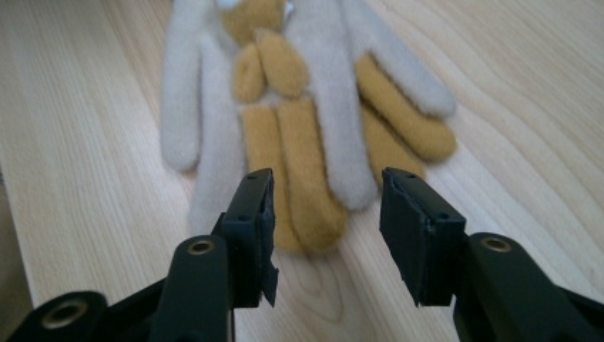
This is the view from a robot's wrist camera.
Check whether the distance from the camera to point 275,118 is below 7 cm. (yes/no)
no

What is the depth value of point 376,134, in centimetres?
14.4

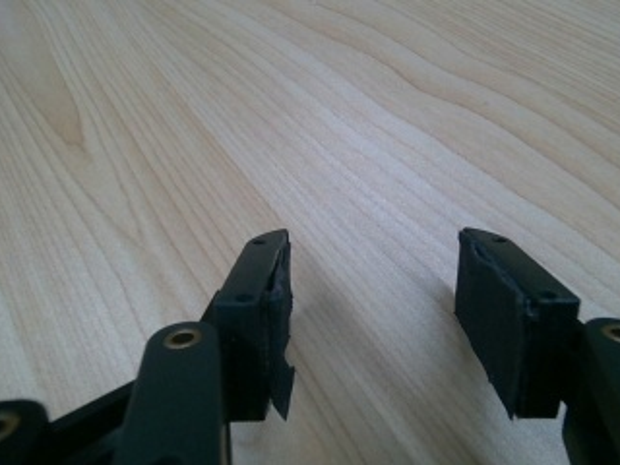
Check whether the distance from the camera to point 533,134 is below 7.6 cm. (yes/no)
no

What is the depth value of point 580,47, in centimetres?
15.2

